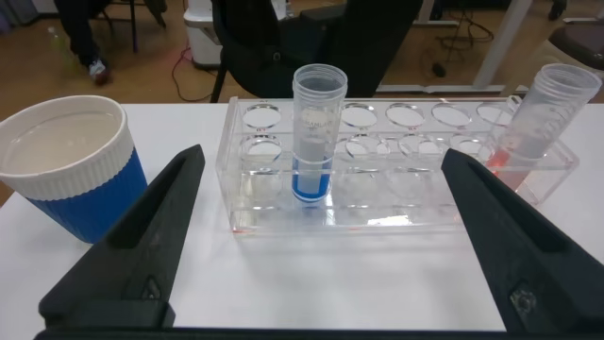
A grasp on the blue tube at <316, 132> requires a jaw opening of about 2.6 cm.
The depth of the blue tube at <316, 132> is 17.6 cm.
From where the picture was taken, the red tube at <546, 119> is about 18.0 cm away.
